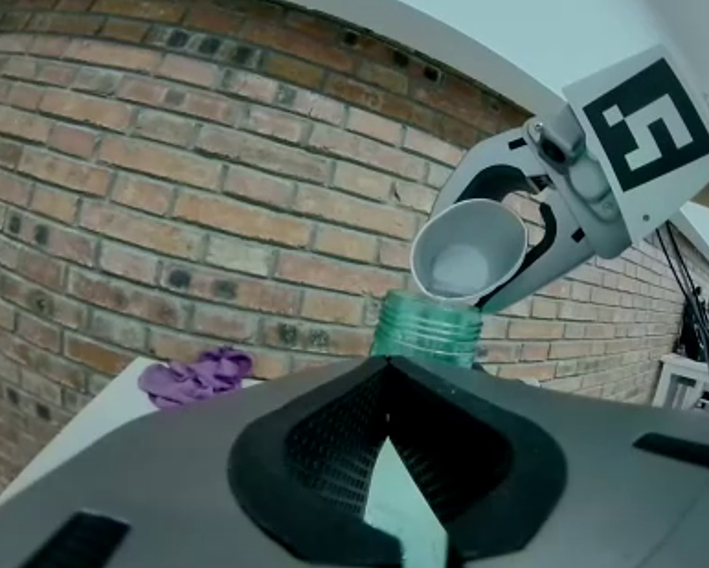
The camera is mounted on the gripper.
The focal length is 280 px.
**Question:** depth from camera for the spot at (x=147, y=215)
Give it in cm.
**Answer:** 39.7

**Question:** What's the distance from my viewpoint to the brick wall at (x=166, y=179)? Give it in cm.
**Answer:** 39.5

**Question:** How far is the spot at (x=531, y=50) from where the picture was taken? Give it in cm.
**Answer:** 37.4

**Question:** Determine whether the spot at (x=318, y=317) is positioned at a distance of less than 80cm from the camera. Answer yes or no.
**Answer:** yes

